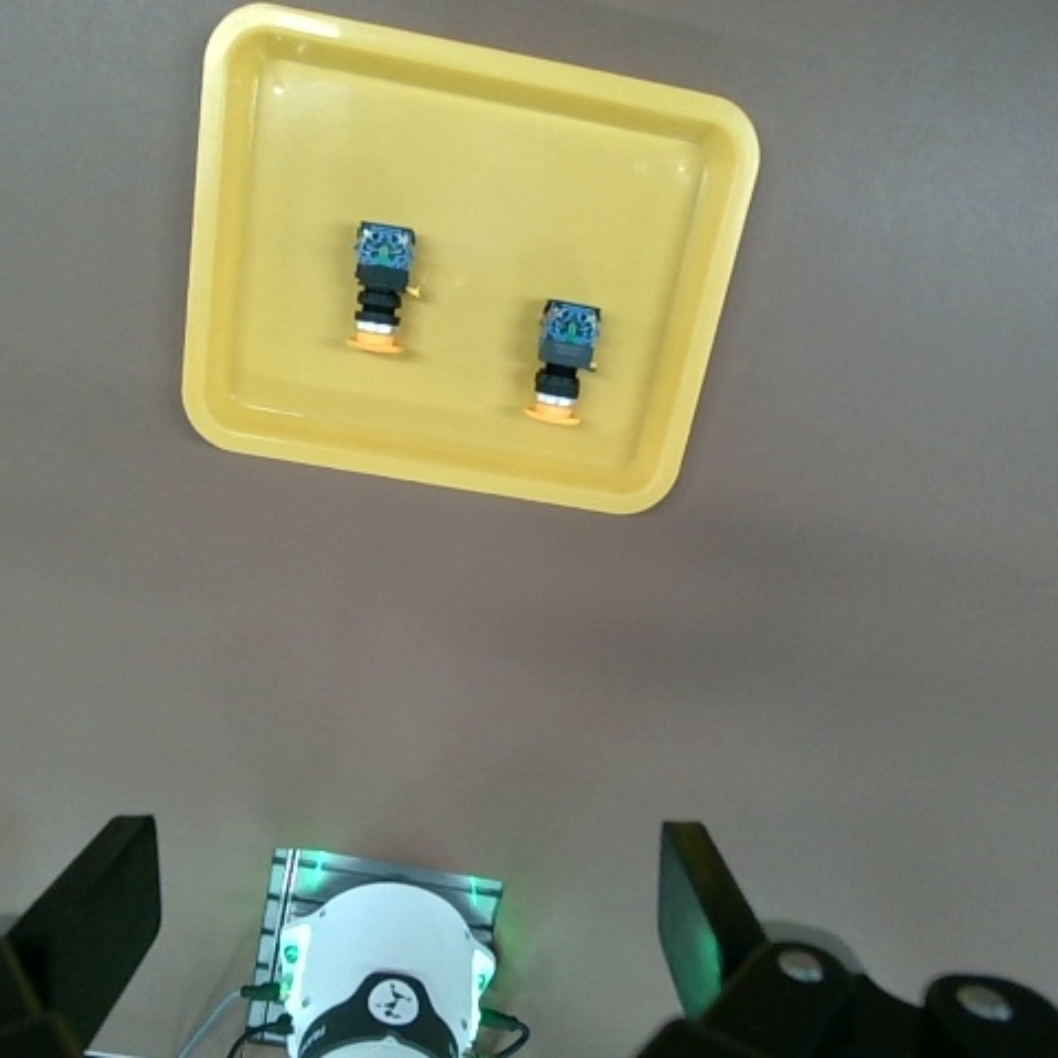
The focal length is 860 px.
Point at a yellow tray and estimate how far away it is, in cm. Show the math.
Location: (545, 181)
Edges: (195, 217), (717, 316)
Size in pixels = sqrt((717 - 195)^2 + (316 - 217)^2) = 531 px
Actual size ≈ 33.0 cm
Depth = focal length * actual size / size in pixels = 860 * 33.0 / 531 = 53.4 cm
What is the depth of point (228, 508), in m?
0.608
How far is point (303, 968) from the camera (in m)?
0.668
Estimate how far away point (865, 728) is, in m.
0.681
